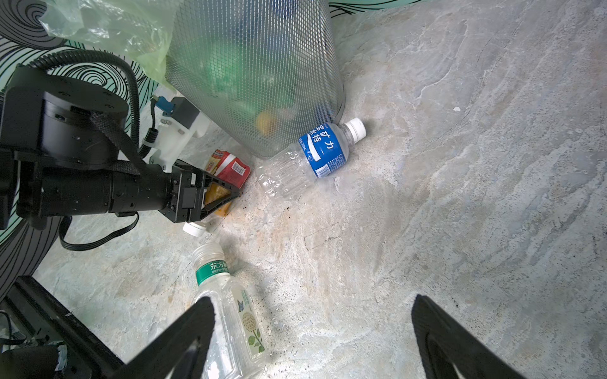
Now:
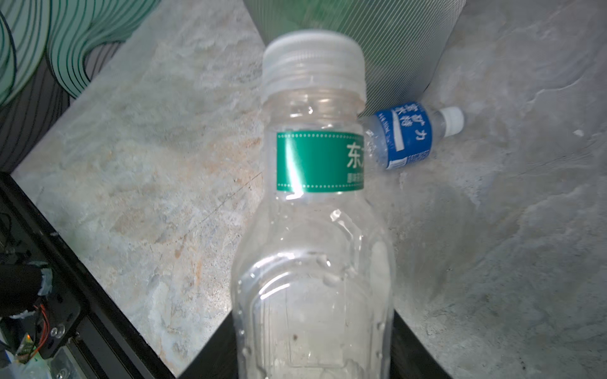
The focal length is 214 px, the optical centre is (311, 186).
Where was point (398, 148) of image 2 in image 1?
[316, 158]
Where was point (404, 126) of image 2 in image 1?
[316, 142]
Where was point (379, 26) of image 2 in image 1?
[264, 84]
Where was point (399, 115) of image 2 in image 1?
[312, 135]
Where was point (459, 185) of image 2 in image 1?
[379, 174]
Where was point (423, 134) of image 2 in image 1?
[331, 143]
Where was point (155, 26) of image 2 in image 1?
[141, 125]
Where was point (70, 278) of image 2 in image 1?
[83, 350]
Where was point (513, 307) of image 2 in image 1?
[439, 257]
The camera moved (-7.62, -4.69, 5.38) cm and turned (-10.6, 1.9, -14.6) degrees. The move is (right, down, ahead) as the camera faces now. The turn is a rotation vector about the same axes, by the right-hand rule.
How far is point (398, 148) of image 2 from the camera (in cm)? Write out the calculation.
Same point in image 1: (316, 158)
Lens distortion: small
Corrected for the turn = (316, 158) rotated by (10.6, -1.9, 14.6) degrees = (321, 118)
Parallax in x = 321 - 398 = -77 px
Pixels from centre = 321 - 311 = 10 px
Depth = (focal length * move right - pixels from centre * move ahead) / parallax = (214 * (-7.62) - 10 * 5.38) / (-77) = (-1630.68 - 53.8) / (-77) = -1684.48 / (-77) = 21.9 cm
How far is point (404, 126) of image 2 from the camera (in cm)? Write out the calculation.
Same point in image 1: (316, 142)
Lens distortion: small
Corrected for the turn = (316, 142) rotated by (10.6, -1.9, 14.6) degrees = (326, 101)
Parallax in x = 326 - 404 = -78 px
Pixels from centre = 326 - 311 = 15 px
Depth = (focal length * move right - pixels from centre * move ahead) / parallax = (214 * (-7.62) - 15 * 5.38) / (-78) = (-1630.68 - 80.7) / (-78) = -1711.38 / (-78) = 21.9 cm
